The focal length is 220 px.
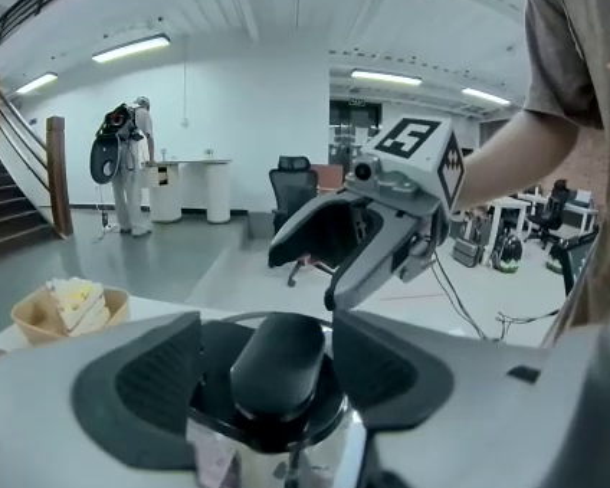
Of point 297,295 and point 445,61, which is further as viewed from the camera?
point 445,61

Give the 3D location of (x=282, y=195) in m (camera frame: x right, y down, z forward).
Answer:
(-0.214, -0.482, 2.088)

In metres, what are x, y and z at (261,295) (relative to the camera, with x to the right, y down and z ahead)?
(-0.342, 0.422, 1.713)

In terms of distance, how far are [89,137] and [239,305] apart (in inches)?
142.58

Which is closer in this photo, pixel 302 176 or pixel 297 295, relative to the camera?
pixel 297 295

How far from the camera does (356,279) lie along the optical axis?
0.15 meters

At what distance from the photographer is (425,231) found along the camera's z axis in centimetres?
18.6

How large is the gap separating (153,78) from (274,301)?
10.950ft

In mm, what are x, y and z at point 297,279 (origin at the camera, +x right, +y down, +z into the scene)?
(-67, 324, 1959)

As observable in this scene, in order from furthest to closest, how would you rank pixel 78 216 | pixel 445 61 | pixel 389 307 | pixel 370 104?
pixel 370 104, pixel 445 61, pixel 78 216, pixel 389 307

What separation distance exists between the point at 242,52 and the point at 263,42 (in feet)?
1.06

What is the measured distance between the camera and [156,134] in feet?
7.60

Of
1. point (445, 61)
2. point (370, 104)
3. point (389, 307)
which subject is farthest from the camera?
point (370, 104)

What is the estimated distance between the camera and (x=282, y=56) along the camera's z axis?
2.18 m

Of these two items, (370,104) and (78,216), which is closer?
(78,216)

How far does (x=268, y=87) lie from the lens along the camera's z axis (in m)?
2.31

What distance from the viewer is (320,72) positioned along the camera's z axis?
91.84 inches

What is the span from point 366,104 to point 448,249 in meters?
3.98

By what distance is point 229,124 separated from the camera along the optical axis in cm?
242.3

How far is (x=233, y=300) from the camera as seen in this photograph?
161.8cm

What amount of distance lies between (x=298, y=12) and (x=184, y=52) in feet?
5.39

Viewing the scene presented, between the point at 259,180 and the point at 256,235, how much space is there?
744 millimetres

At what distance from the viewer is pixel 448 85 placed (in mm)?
3191
